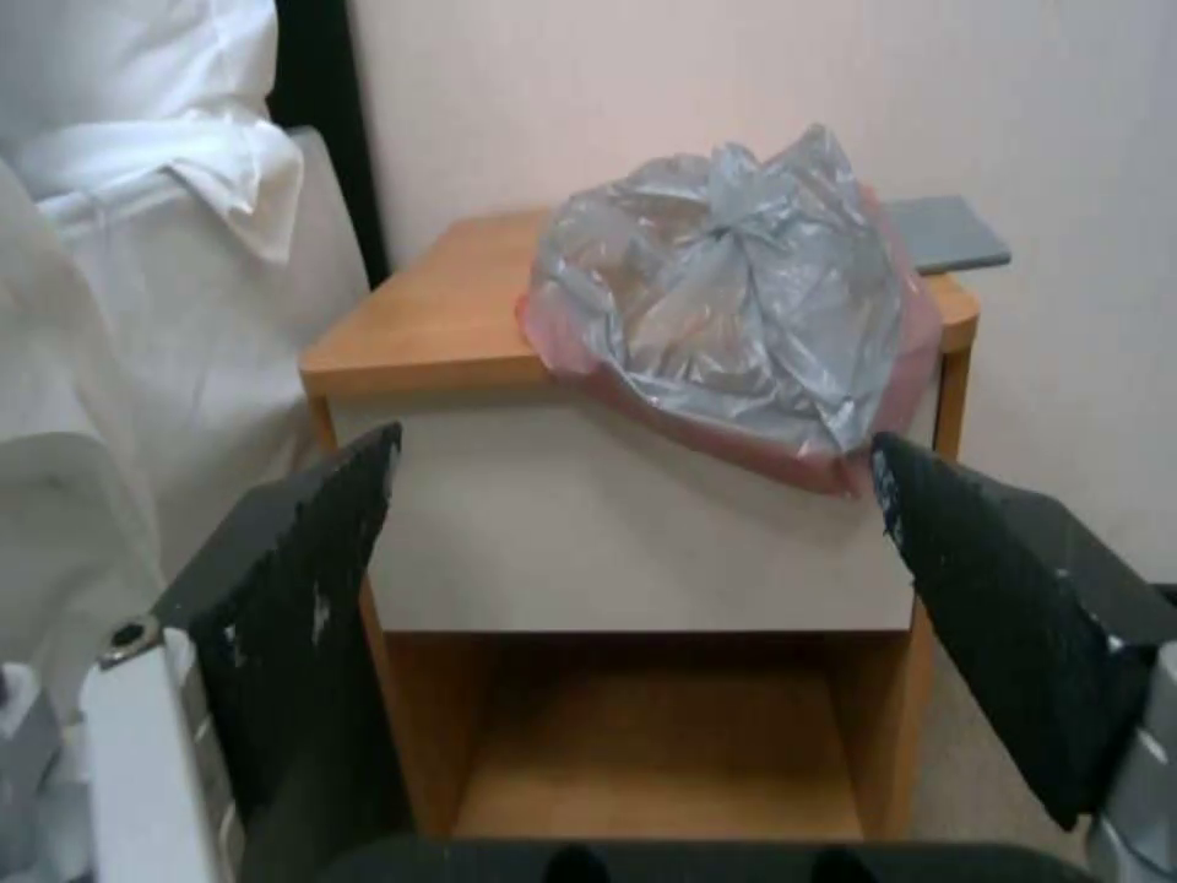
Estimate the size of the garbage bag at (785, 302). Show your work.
Real span ≈ 23.0 cm
Edge pixels: (578, 195), (929, 377)
Span in pixels = sqrt((929 - 578)^2 + (377 - 195)^2) = 395 px
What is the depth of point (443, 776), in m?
0.531
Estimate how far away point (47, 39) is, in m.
0.395
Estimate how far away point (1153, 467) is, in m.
0.635
